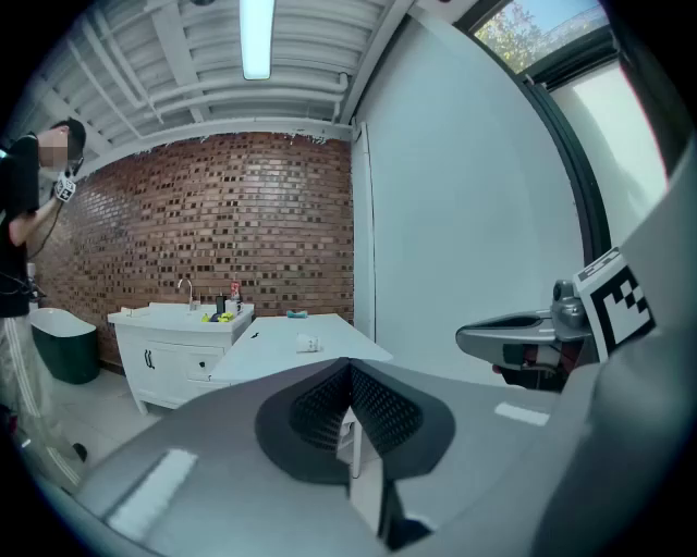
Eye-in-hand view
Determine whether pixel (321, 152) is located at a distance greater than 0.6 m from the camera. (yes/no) yes
